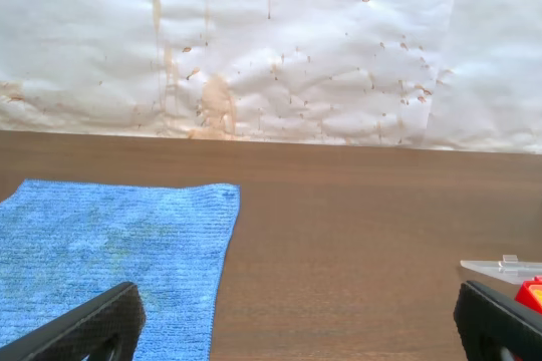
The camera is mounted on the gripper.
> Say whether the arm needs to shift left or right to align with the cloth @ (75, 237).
Left
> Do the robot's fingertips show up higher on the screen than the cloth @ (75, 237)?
No
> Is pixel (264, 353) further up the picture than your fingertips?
No
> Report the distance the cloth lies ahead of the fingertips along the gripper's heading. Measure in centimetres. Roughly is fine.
21 cm
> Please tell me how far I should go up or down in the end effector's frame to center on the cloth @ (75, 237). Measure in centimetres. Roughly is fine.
Down: 14 cm
